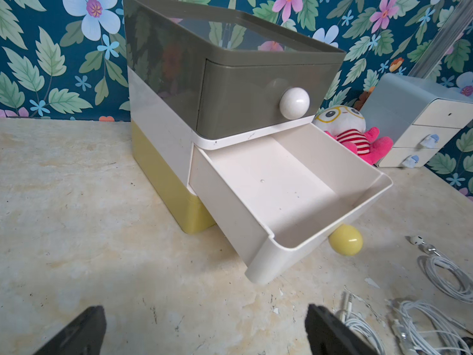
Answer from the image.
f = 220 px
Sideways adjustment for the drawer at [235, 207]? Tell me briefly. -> 2.2 centimetres right, approximately.
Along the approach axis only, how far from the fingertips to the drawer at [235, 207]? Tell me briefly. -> 9.9 centimetres.
